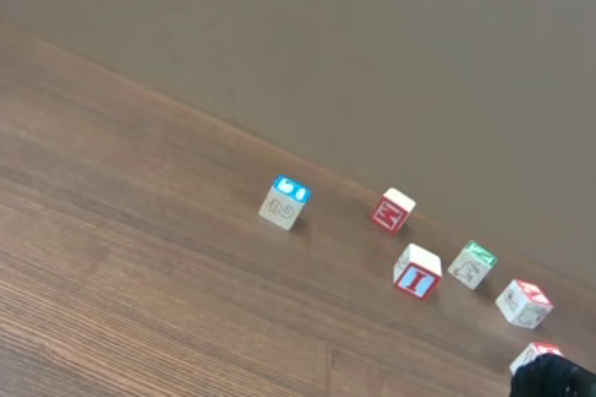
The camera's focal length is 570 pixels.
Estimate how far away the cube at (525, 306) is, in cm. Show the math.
Physical span: about 4.2 cm
Opposite edges: (506, 287), (540, 322)
Apparent span = sqrt((540 - 506)^2 + (322 - 287)^2) = 49 px
Depth = focal length * physical span / apparent span = 570 * 4.2 / 49 = 48.9 cm
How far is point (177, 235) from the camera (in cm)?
42.5
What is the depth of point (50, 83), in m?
0.54
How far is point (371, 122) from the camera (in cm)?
60.9
